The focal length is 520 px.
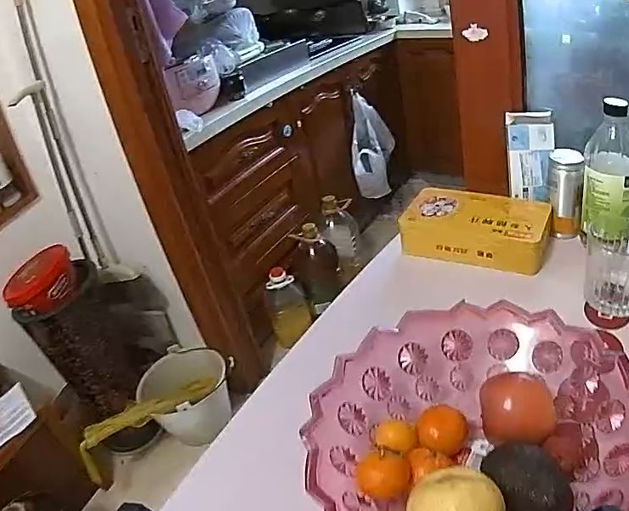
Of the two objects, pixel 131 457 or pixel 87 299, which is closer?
pixel 87 299

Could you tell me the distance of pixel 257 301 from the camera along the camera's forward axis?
1.60 metres

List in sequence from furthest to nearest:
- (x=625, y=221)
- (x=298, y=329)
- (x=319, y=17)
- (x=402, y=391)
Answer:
(x=319, y=17) → (x=298, y=329) → (x=625, y=221) → (x=402, y=391)

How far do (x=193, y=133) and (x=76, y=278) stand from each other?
46.2cm

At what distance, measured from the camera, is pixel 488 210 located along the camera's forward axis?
64.0cm

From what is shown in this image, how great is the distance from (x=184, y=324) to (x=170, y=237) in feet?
1.05

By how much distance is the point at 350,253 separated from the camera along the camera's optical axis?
5.871 feet

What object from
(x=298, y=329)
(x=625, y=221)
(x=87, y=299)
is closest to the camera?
(x=625, y=221)

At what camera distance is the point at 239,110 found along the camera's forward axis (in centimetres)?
143.0

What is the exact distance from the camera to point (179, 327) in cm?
149.9

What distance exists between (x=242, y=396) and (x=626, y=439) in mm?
1313

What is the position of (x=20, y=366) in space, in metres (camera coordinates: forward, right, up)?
(1.365, -0.885, -0.286)

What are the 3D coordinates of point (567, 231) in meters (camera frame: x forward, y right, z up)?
(0.638, 0.331, 0.043)

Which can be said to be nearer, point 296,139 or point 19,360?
point 19,360

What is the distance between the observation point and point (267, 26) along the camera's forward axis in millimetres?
1942

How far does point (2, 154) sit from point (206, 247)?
0.70 m

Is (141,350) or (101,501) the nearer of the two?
(101,501)

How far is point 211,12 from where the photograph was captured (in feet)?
5.26

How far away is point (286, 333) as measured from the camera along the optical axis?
1636mm

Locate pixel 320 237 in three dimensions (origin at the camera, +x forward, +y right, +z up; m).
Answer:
(1.692, 0.020, 0.058)

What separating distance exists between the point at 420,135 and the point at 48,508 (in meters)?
2.00

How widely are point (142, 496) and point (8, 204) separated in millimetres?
923

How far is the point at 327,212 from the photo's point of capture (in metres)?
1.77
